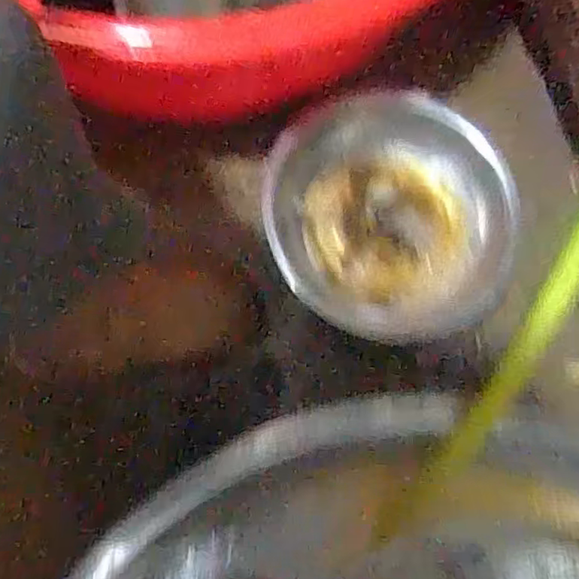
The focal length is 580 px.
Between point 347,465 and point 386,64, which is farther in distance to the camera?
point 386,64

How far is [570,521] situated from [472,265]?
25.8 cm

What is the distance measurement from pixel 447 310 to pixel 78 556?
0.40 metres

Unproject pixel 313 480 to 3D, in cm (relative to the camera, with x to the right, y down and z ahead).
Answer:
(1.7, 13.7, 41.7)

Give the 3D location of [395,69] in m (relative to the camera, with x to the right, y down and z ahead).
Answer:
(0.129, -0.267, 0.702)

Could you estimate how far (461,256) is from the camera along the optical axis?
0.62 meters

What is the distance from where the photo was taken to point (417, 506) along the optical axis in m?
0.42

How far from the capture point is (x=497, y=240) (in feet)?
2.00

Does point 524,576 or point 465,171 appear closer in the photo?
point 524,576

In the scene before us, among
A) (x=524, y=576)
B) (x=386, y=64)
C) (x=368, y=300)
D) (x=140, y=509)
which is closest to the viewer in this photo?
(x=140, y=509)

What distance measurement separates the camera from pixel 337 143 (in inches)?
25.38

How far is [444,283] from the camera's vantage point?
2.001 feet

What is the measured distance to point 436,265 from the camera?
61.9 centimetres

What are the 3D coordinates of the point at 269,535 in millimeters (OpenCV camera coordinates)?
(-14, 171, 403)

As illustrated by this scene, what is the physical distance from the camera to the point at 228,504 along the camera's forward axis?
405 mm

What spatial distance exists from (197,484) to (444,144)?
0.43m

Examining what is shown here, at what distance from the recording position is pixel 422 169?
2.075 ft

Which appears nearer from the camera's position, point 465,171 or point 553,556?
point 553,556

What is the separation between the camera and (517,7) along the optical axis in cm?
63.4

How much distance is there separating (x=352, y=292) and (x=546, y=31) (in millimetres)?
359

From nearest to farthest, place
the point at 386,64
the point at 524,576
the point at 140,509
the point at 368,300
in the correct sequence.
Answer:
the point at 140,509, the point at 524,576, the point at 368,300, the point at 386,64

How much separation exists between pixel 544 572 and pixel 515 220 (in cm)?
33.5
